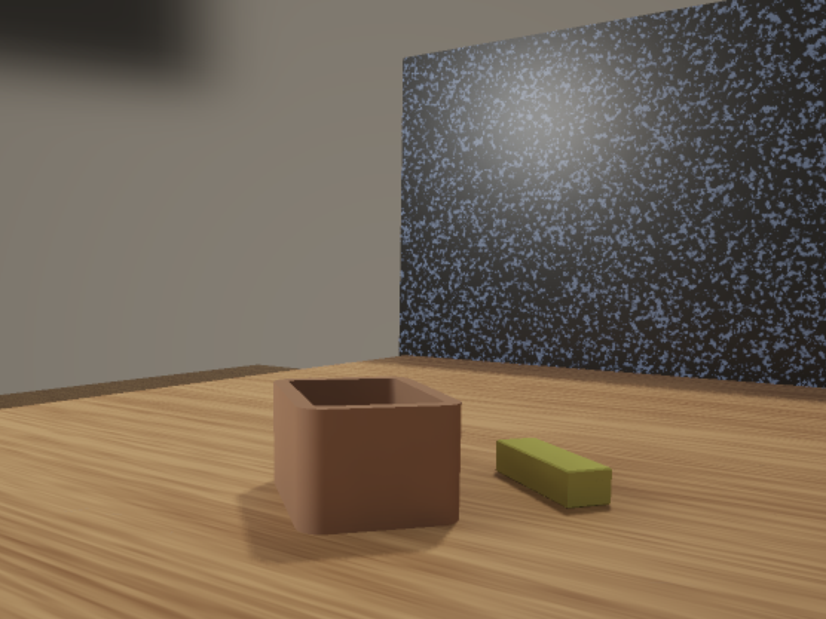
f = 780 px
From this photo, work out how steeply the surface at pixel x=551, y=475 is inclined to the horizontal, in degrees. 89°
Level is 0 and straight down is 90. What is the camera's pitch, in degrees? 2°
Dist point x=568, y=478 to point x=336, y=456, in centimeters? 11 cm
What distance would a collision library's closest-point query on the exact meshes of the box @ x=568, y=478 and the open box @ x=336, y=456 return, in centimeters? 5 cm
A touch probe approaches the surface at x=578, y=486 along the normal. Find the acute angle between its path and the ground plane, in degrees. 0°
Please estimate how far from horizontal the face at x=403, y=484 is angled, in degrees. 90°
